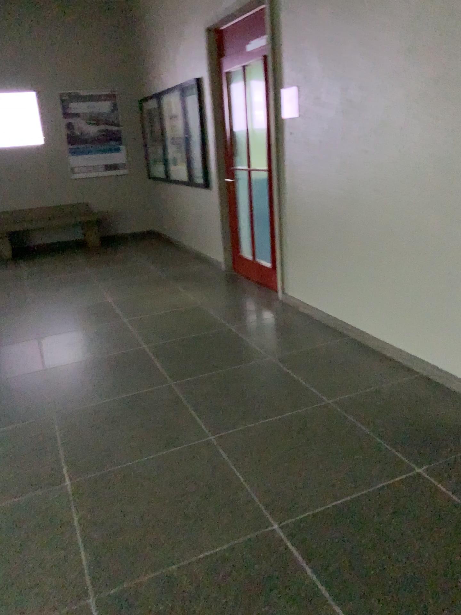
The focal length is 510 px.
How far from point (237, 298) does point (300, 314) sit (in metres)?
0.76

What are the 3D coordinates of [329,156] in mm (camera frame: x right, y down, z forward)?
(678, -986, 3457)

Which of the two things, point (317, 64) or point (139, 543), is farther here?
point (317, 64)

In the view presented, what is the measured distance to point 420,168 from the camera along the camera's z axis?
8.87ft

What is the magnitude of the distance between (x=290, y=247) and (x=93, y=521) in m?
2.77

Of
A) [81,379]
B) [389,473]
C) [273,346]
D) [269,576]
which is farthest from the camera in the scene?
[273,346]

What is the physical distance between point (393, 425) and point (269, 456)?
65 cm

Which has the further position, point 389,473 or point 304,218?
point 304,218

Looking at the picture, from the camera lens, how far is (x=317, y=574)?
66.4 inches

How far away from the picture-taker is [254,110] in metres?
4.45

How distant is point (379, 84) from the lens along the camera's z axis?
288cm

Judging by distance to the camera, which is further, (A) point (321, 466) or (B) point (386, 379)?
(B) point (386, 379)

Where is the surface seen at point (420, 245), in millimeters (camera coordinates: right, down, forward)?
(1057, -309, 2809)

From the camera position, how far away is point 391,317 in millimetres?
3164

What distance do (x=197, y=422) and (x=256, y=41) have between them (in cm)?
317

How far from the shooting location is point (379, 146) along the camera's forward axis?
9.75ft

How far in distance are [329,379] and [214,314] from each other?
1466 millimetres

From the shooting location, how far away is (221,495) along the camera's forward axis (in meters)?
2.10

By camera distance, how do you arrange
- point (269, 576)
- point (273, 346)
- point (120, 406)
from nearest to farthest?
point (269, 576) < point (120, 406) < point (273, 346)

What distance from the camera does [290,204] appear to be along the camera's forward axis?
4.09m

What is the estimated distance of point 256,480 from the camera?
7.12 feet

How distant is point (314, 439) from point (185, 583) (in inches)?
37.9

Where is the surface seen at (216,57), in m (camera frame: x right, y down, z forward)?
(-0.13, -2.37, 4.95)
